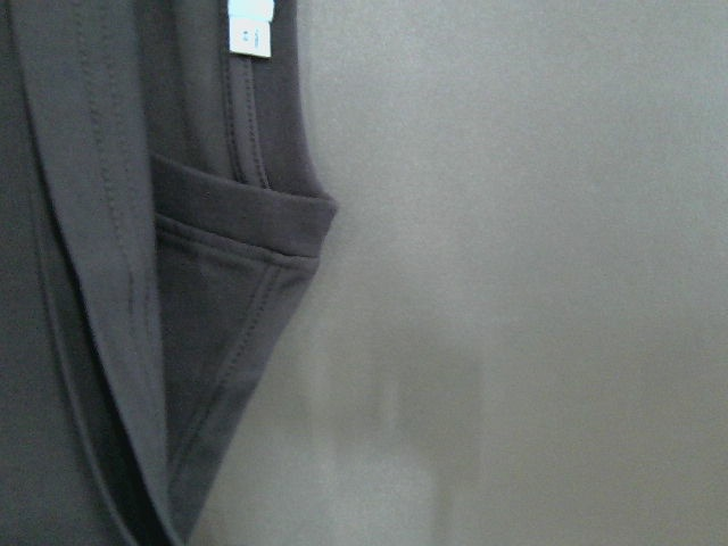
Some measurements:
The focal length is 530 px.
Question: how far away is pixel <234, 120> from the camera in this shot
[millimeters]
Answer: 158

Question: Distance from pixel <58, 43> to pixel <590, 94>? [millimeters]
Answer: 171

Question: Please tell me the depth of pixel <2, 519> as seen from the camera. [millimeters]
Answer: 145

